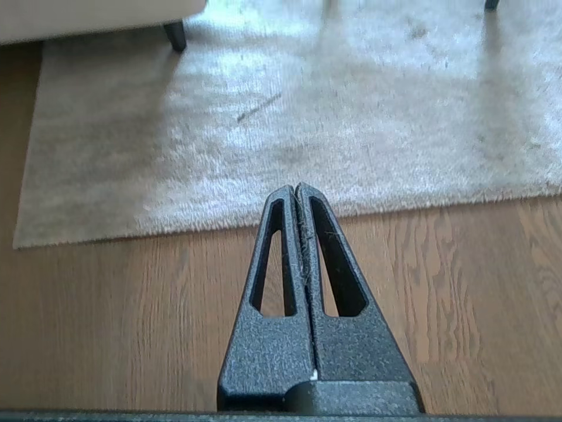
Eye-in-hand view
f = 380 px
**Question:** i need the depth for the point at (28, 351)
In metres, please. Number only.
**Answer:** 0.651

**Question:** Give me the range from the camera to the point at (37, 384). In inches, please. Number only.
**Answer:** 24.9

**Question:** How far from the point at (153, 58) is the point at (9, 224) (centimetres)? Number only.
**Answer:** 47.3

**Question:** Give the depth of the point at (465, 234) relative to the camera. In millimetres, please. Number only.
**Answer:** 698

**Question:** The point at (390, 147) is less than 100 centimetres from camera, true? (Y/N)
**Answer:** Y

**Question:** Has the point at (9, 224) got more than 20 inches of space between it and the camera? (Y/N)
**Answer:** Y

